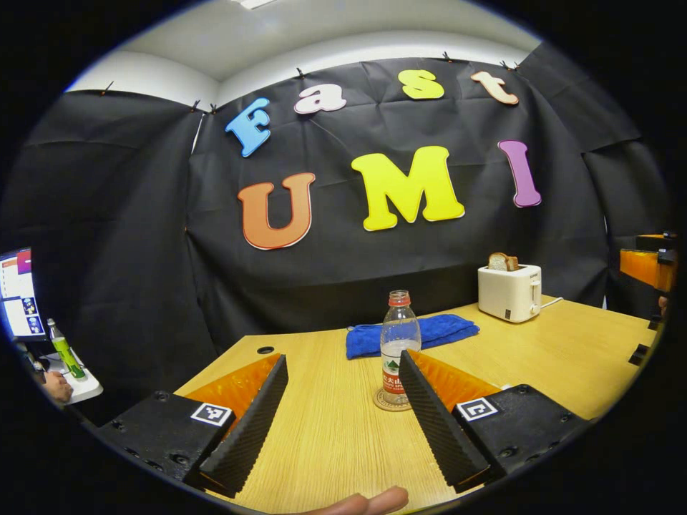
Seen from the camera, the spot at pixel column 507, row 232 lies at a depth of 66 cm.
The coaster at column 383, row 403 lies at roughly 29 cm from the camera.
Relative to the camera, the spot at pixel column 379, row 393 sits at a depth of 32 cm.
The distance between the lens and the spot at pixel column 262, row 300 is 75 cm.
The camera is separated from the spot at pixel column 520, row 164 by 60 cm.
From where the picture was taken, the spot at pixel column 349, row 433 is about 23 cm away.
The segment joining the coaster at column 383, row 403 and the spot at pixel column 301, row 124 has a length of 102 cm.
